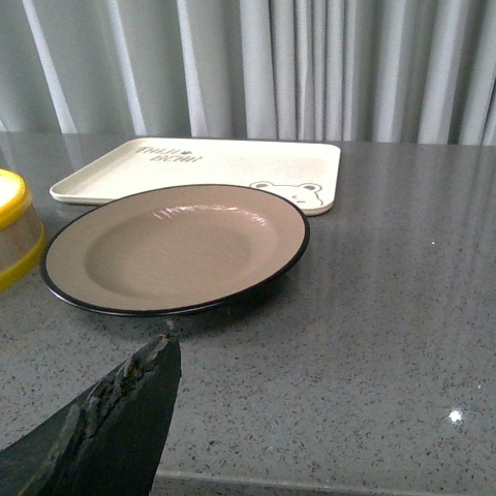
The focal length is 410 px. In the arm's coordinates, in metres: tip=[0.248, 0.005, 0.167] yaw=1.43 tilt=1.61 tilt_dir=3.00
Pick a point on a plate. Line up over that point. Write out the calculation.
Plate: pixel (179, 248)
Going straight down, the gripper lands: below the image
Gap right in the image ≈ -0.133 m
Gap up in the image ≈ 0.273 m
Image right, in the arm's axes = (cos(yaw), sin(yaw)) = (cos(1.43), sin(1.43)) = (0.140, 0.990)
Image up, in the arm's axes = (-sin(yaw), cos(yaw)) = (-0.990, 0.140)
Move = gap right * image right + gap up * image up = -0.133 * (0.140, 0.990) + 0.273 * (-0.990, 0.140) = (-0.289, -0.093) m
Goal = tip + move = (0.248, 0.005) + (-0.289, -0.093) = (-0.041, -0.088) m
Length of the move = sqrt((-0.289)^2 + (-0.093)^2) = 0.304 m
Lined up already (within 0.02 m)? 0.304 >= 0.02, so no
